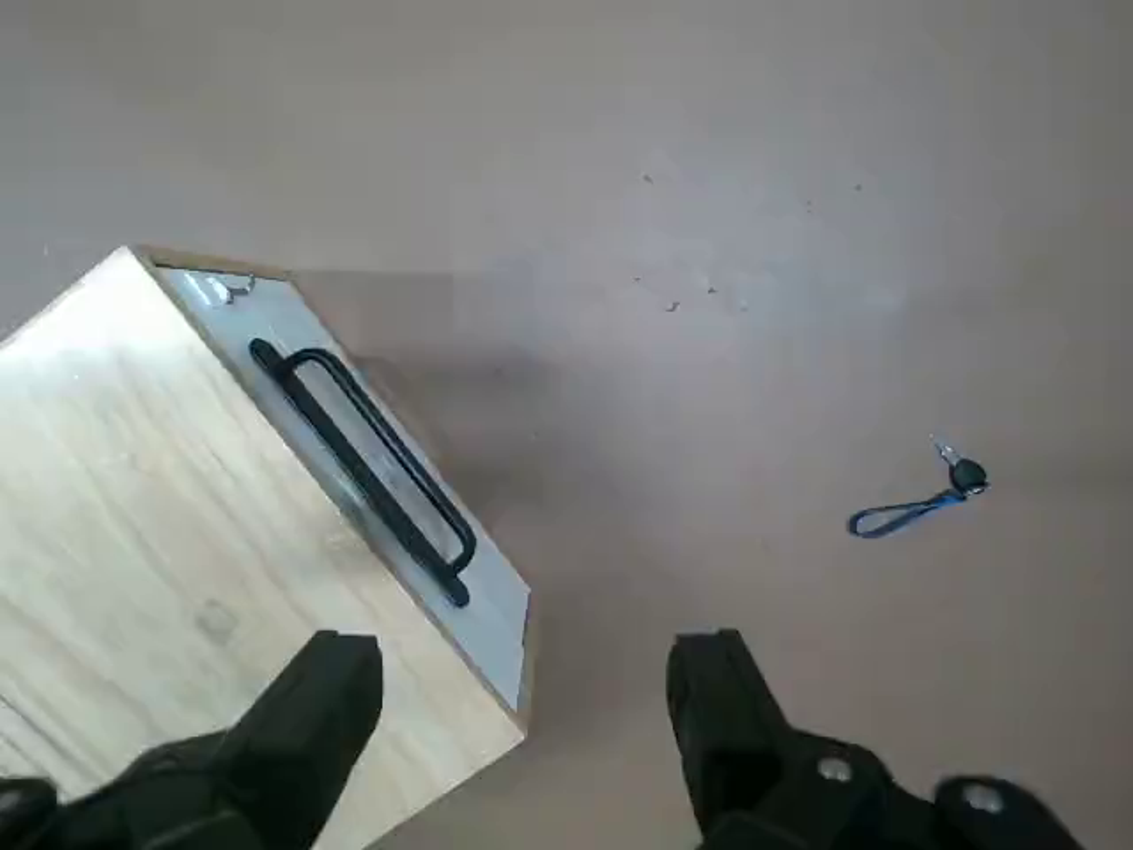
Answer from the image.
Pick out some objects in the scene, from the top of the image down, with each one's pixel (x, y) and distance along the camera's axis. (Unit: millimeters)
1. key with blue lanyard: [967, 479], 586 mm
2. wooden box: [197, 482], 369 mm

